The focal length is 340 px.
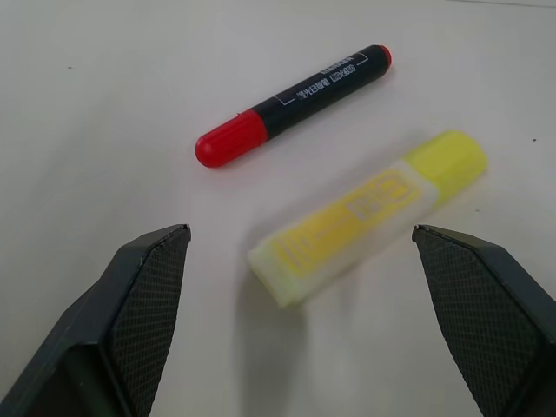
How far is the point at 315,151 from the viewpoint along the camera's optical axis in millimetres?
171

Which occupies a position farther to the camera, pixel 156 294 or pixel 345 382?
pixel 345 382

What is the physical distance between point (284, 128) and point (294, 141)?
0.038 feet

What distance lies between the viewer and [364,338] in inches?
4.71

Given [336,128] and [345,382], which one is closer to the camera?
[345,382]

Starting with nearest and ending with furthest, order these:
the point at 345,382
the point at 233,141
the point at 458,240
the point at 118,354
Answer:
the point at 118,354 < the point at 458,240 < the point at 345,382 < the point at 233,141

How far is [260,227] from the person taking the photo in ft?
0.48

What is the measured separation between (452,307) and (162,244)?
0.229 ft

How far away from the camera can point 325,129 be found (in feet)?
0.59

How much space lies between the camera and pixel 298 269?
121 mm

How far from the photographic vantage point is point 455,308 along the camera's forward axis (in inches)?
3.16

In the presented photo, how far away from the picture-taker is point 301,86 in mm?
169

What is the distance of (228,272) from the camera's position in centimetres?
13.4

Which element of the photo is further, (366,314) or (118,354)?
(366,314)

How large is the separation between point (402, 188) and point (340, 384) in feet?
0.26

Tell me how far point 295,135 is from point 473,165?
83 millimetres

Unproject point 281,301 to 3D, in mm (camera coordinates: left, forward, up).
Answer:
(-3, 123, -34)

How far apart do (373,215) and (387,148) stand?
0.173ft

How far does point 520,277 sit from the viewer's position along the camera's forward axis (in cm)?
6.6

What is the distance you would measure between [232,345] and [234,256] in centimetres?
3.4

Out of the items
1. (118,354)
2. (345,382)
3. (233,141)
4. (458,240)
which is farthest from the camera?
(233,141)

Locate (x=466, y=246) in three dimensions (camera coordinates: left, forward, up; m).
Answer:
(-0.043, 0.078, -0.009)

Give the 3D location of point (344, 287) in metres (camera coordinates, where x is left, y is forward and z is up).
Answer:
(-0.026, 0.131, -0.030)
